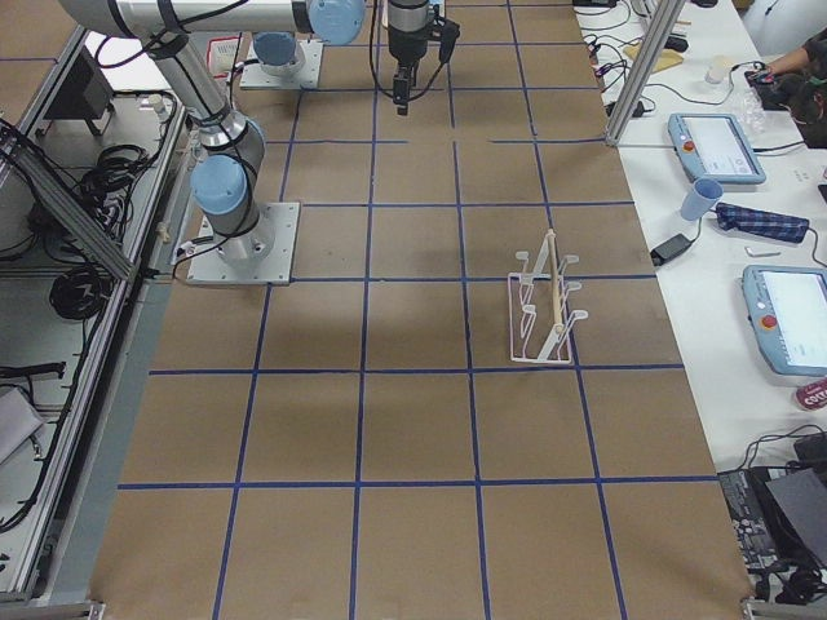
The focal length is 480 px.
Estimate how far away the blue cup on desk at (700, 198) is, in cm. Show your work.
Actual span ≈ 13.0 cm
Opposite edges: (683, 217), (716, 180)
Apparent span = √((716 - 683)² + (217 - 180)²) = 50 px
Depth = focal length · actual span / apparent span = 480 · 13.0 / 50 = 124.8 cm
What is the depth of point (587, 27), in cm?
182.9
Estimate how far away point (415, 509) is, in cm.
92.0
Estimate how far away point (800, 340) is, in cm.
115.1
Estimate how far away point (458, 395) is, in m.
1.031
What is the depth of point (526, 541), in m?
0.892
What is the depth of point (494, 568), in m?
0.870
